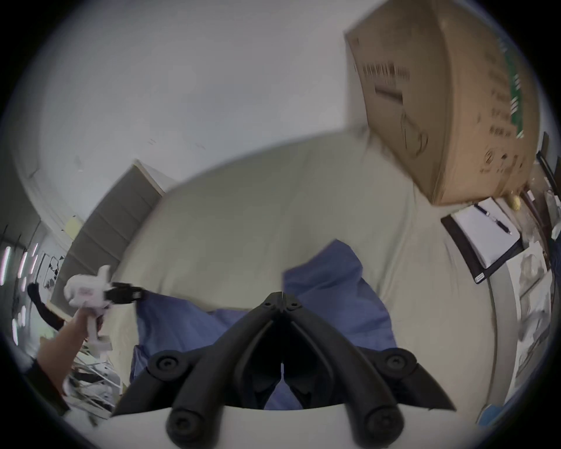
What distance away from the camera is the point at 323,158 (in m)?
0.542

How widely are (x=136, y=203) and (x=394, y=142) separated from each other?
148.5 cm

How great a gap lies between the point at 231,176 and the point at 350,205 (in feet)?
1.774

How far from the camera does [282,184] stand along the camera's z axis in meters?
0.518

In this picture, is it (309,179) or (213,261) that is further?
(309,179)

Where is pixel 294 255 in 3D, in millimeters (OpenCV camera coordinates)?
(29, 62, 336)

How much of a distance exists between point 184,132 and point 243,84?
1.482ft

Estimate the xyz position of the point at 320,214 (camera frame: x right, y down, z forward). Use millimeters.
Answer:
(94, -24, 382)

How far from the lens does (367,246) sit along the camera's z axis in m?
0.290

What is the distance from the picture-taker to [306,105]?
2.123 feet

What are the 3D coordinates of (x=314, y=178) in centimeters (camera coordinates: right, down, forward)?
(10.2, -14.0, 48.3)

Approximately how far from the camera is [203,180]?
833 millimetres

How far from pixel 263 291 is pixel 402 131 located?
0.557 metres

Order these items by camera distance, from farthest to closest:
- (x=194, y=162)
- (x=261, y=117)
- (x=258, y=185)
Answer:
(x=194, y=162), (x=261, y=117), (x=258, y=185)

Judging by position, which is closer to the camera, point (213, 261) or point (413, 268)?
point (413, 268)

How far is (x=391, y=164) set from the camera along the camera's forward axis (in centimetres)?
41.2

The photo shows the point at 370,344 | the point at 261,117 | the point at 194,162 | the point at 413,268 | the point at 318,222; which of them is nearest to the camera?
the point at 370,344

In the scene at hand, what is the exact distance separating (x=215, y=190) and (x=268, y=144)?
0.384 metres

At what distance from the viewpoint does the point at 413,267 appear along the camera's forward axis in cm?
22.8

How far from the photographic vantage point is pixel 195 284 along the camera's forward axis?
37.6 centimetres

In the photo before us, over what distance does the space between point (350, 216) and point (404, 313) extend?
22.6cm

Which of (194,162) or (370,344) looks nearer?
(370,344)

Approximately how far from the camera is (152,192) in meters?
1.030
